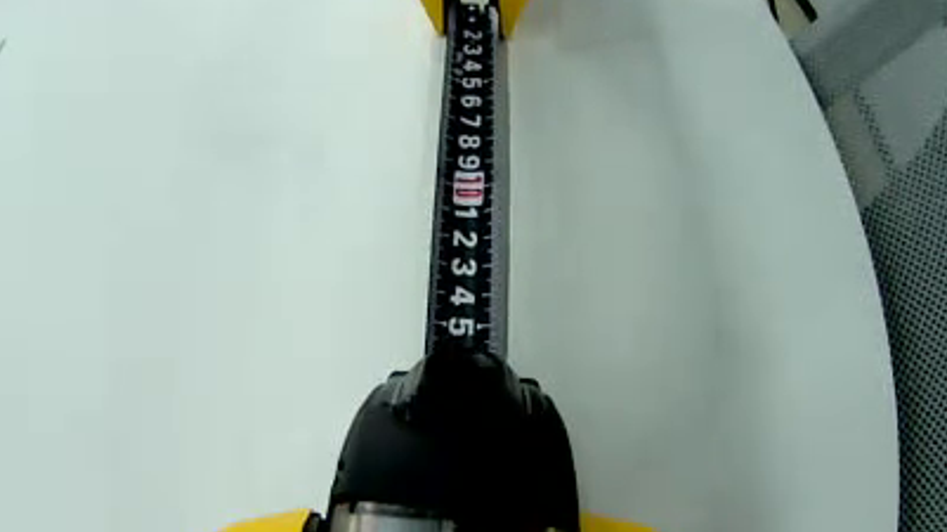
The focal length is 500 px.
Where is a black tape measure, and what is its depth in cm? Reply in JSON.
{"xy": [468, 303], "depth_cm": 15.7}
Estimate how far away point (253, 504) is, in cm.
14.0
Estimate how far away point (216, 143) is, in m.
0.189
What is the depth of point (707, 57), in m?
0.216
